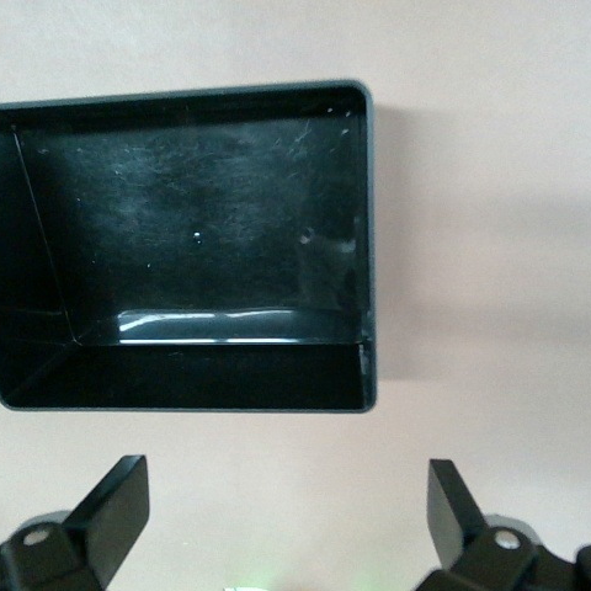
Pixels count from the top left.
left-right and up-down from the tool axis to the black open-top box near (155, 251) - 5.5 in to the left; 2.7 in up.
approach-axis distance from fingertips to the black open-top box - 11.1 in.
